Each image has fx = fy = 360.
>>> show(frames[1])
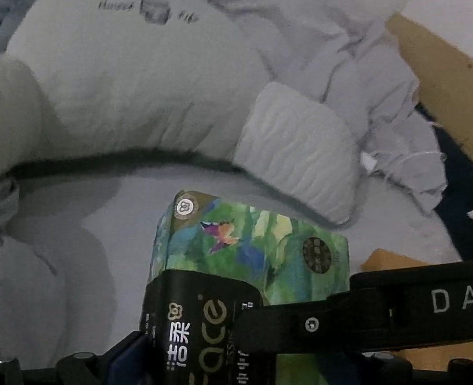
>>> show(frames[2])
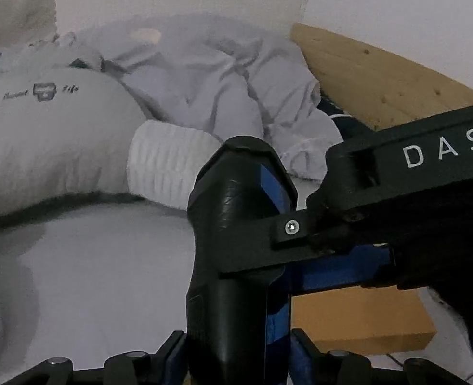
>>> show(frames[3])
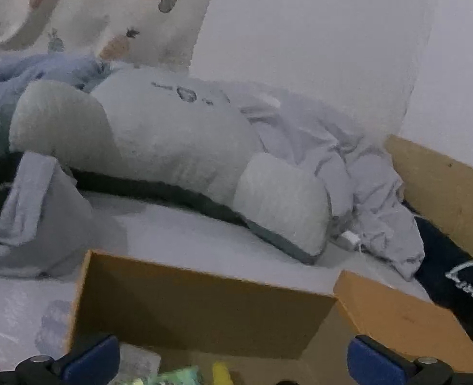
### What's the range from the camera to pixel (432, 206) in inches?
50.7 in or so.

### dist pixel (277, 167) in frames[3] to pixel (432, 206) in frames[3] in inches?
Roughly 33.4 in in a straight line.

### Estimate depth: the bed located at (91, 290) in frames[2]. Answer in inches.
It's about 21.3 in away.

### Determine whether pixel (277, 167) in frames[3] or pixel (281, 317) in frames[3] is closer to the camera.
That's pixel (281, 317) in frames[3].

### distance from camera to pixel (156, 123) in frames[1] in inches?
It's about 19.8 in away.

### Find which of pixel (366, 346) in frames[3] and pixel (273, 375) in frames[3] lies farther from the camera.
That would be pixel (273, 375) in frames[3].

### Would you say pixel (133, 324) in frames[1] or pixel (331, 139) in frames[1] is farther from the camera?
The farther one is pixel (331, 139) in frames[1].

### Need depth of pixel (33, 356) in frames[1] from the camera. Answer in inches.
Somewhere near 10.5 in.

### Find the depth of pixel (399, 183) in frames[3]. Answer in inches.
I'd estimate 48.0 in.

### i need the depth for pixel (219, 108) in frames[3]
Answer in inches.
Depth: 33.4 in.

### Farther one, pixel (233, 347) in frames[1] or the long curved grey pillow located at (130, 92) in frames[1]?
It's the long curved grey pillow located at (130, 92) in frames[1].

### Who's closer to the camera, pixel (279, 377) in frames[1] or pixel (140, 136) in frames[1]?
pixel (279, 377) in frames[1]

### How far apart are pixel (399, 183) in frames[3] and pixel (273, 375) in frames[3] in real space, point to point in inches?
Estimated: 40.5 in.

